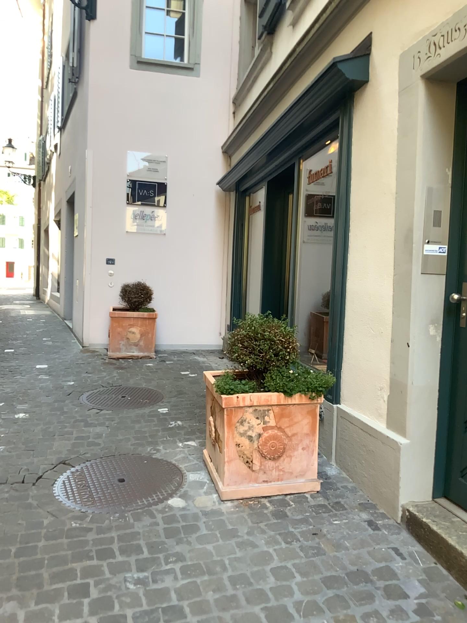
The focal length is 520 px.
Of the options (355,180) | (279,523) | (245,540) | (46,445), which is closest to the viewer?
(245,540)

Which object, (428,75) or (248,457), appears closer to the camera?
(428,75)

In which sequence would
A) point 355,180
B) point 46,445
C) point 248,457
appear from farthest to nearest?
1. point 46,445
2. point 355,180
3. point 248,457

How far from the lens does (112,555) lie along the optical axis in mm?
2221

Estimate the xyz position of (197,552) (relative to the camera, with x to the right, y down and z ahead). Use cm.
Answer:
(-16, 105, 225)

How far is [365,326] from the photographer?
2980mm

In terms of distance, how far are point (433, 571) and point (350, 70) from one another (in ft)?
8.41

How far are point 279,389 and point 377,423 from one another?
1.85 feet

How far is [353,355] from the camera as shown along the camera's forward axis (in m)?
3.07

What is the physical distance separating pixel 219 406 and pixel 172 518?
65cm

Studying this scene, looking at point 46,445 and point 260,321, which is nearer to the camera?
point 260,321

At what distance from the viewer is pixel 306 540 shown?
7.75ft

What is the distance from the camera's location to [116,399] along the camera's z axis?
4.43m

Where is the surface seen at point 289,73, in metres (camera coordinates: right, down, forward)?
(0.44, -1.88, 4.11)

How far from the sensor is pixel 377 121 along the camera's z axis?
2854mm

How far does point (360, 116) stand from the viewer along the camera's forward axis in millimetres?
3020

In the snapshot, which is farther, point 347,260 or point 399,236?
point 347,260

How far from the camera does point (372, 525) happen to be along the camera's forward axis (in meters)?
2.51

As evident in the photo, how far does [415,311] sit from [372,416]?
71cm

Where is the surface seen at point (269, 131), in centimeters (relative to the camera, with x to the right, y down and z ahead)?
(29, -147, 427)

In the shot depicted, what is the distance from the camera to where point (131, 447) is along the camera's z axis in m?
3.39

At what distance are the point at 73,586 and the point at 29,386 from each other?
2951 millimetres

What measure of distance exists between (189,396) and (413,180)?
280 centimetres
